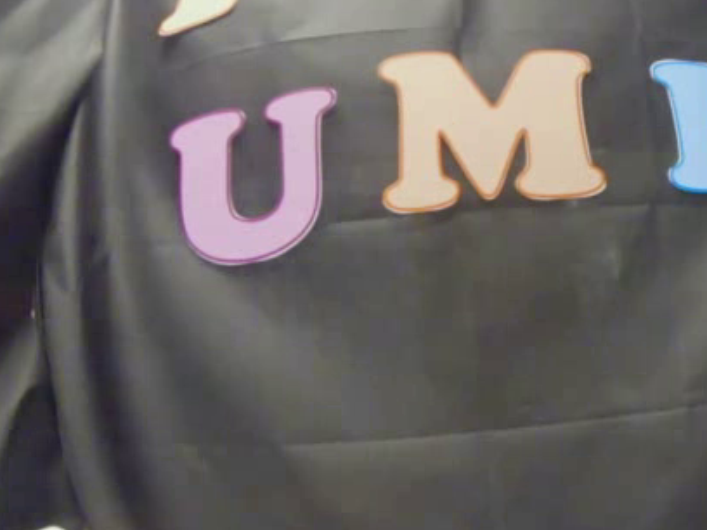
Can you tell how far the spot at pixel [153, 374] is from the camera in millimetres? 972 mm or so.
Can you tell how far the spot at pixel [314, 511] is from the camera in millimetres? 856 mm or so.
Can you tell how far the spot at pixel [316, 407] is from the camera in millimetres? 888 mm or so.
